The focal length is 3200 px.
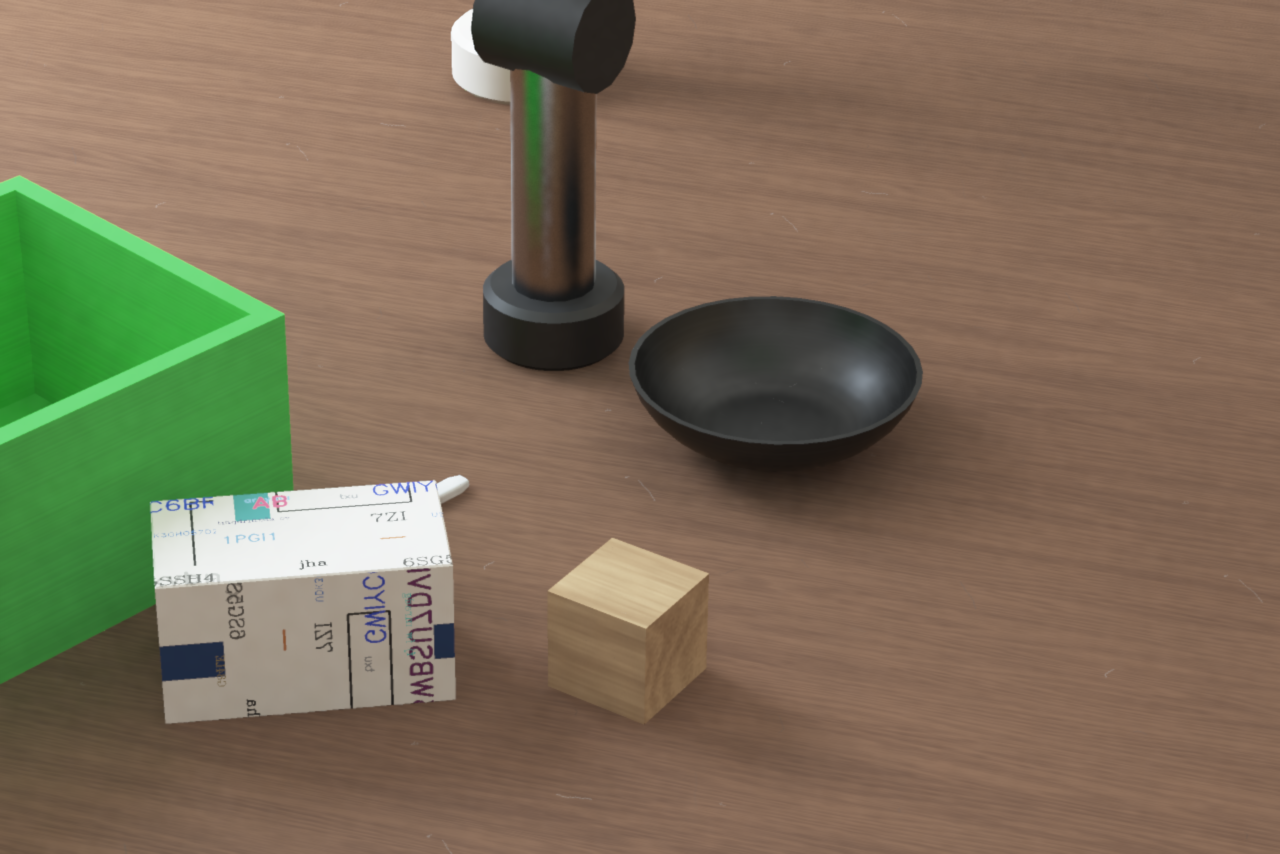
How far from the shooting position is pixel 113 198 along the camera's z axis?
183.7cm

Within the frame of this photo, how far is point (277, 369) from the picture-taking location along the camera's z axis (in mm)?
1490

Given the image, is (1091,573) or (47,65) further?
(47,65)

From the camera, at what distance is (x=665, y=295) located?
1.747 metres

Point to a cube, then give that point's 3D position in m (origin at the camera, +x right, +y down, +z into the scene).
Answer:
[627, 630], at (-0.005, 0.088, 1.393)

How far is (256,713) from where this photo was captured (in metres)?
1.412

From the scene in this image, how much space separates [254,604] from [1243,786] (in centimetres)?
43.4

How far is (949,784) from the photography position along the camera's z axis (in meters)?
1.379

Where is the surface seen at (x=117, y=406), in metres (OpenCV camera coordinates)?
(-0.232, -0.009, 1.422)

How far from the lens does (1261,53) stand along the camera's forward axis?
202.8cm

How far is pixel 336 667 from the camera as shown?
1.407 metres

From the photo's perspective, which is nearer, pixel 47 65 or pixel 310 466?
pixel 310 466

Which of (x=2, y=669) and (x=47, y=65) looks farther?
(x=47, y=65)

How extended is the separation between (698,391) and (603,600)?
0.262 metres

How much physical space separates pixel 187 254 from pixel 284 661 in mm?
439

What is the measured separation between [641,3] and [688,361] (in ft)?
1.624

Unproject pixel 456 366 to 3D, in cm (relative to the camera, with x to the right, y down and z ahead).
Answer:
(-9.6, -3.2, 167.9)

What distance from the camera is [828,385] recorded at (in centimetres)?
165.2
